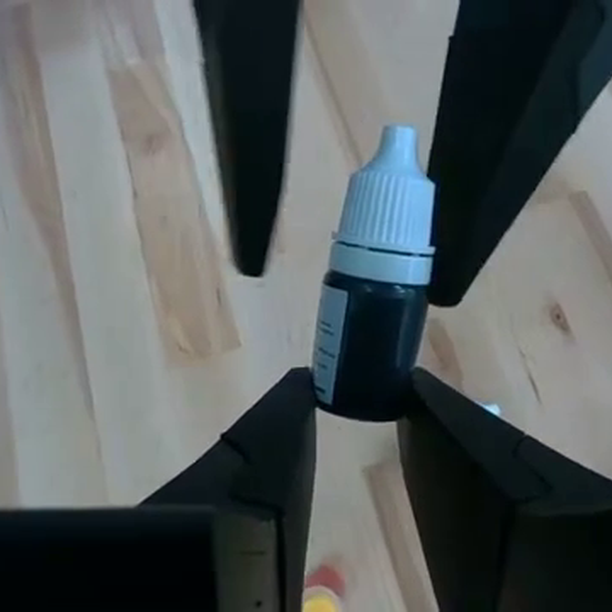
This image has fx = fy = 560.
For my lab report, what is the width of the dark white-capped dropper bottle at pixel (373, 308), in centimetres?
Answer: 1.6
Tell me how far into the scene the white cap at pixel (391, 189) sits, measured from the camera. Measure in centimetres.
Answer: 8.6
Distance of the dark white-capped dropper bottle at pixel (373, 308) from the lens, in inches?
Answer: 3.4
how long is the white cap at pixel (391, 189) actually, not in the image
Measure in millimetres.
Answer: 21
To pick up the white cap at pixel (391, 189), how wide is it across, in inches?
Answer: 0.5
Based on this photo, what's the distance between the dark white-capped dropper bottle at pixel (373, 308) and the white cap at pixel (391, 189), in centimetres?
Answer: 1.9
